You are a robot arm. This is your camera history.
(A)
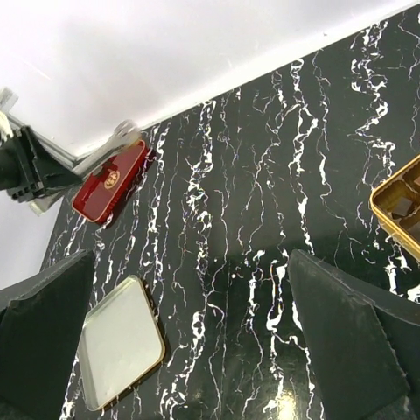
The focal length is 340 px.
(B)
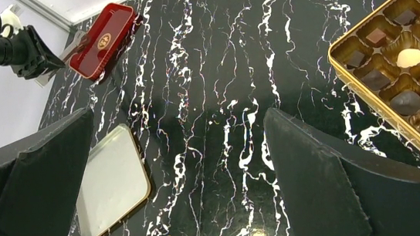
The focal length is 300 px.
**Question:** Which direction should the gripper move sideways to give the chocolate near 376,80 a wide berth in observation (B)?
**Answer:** left

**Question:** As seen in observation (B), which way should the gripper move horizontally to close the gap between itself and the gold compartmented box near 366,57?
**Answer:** right

